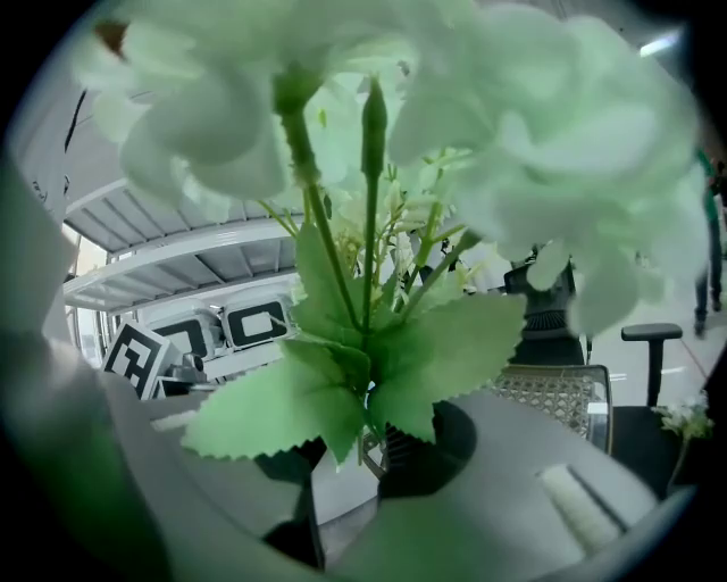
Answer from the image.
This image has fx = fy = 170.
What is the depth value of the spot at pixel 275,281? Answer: about 1099 mm
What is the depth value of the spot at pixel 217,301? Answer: about 903 mm
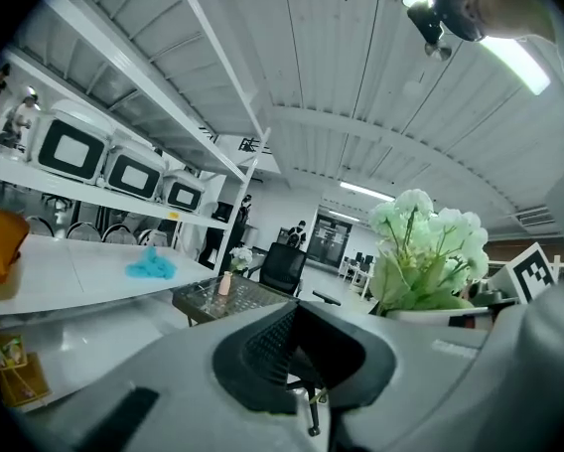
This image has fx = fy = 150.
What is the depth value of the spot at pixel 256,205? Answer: about 4872 mm
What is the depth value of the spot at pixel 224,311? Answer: about 668 mm
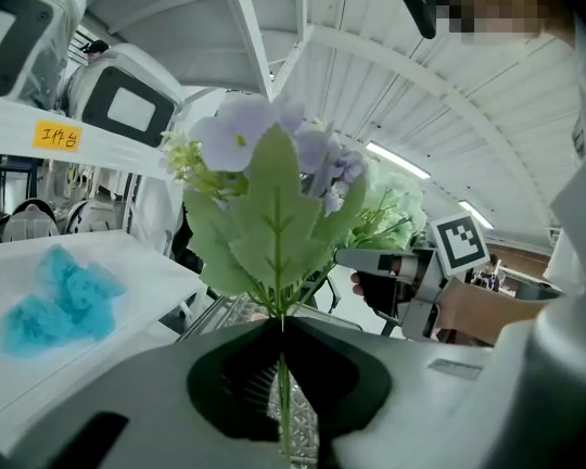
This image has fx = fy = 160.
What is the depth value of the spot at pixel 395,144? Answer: about 2496 mm
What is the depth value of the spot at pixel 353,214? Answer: about 105 mm
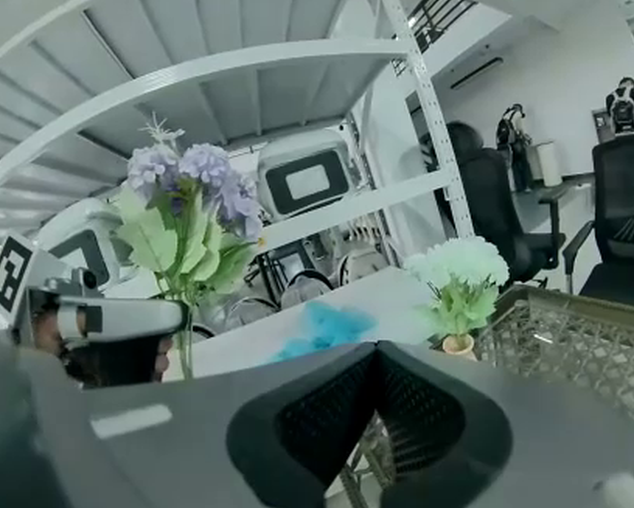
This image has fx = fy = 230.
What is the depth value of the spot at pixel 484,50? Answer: about 2186 mm
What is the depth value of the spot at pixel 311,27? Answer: about 834 mm
